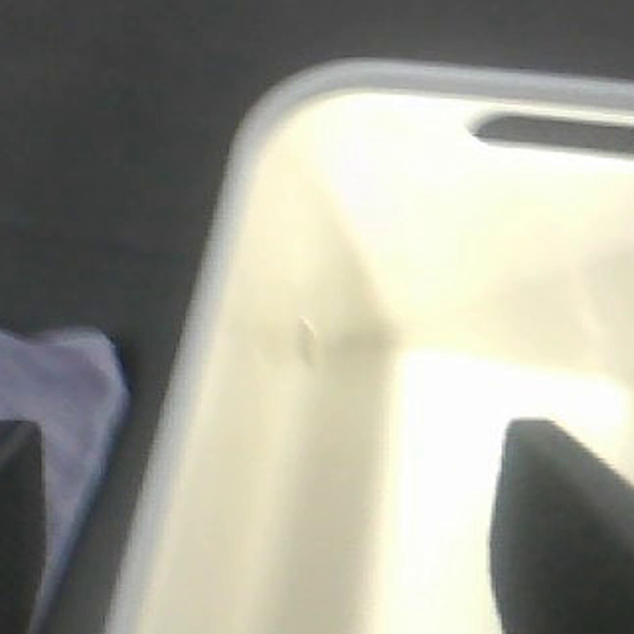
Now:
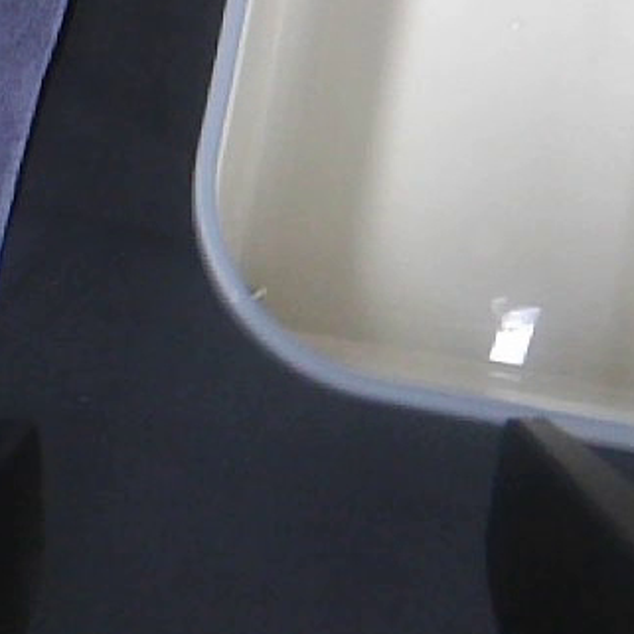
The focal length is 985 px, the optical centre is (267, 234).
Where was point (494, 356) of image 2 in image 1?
out of view
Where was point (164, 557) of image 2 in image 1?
out of view
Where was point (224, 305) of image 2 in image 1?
out of view
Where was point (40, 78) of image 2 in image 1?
out of view
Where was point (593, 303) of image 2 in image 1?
out of view
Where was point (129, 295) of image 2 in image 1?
out of view
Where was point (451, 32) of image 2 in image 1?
out of view
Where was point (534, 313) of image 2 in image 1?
out of view
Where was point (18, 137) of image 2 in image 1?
out of view
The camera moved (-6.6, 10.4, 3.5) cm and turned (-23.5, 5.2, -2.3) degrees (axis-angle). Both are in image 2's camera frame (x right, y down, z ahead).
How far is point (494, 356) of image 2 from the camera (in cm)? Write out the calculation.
Match in image 1: out of view, so can't triangulate
Depth by eye: about 43.8 cm
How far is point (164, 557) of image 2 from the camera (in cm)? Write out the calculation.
Match in image 1: out of view, so can't triangulate
Depth by eye: about 41.3 cm
